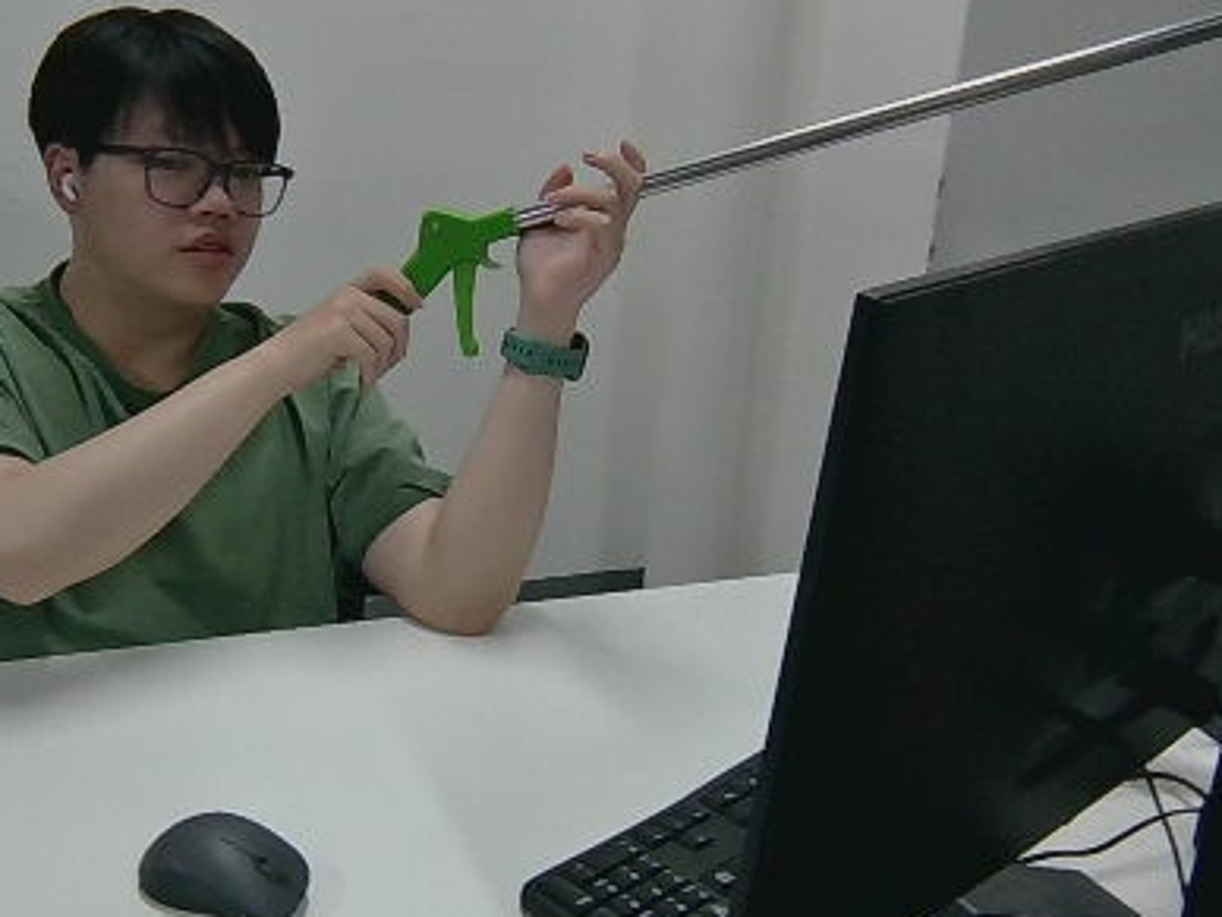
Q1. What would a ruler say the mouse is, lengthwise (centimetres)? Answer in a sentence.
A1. I'd guess 9.7 cm.

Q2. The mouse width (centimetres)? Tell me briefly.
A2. Around 6.2 cm across.

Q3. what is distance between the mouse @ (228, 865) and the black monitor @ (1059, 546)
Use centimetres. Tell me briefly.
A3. Approximately 50.5 cm.

